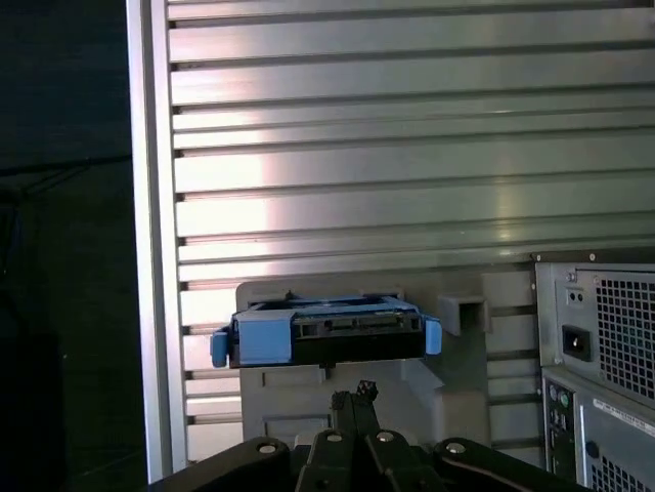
From this vantage point, how far off is the disk at pixel [329, 331] in cm? Number only. 20.8
From this vantage point, how far off is the spot at [229, 270] in cm? Number only. 36.1
From this vantage point, how far off is the spot at [95, 188] in cm? Number only. 116.4
From this vantage point, how far off is the spot at [439, 413] in cm? Number only. 21.8
From this vantage point, how far off is the spot at [2, 273] in cm? Number only. 112.9
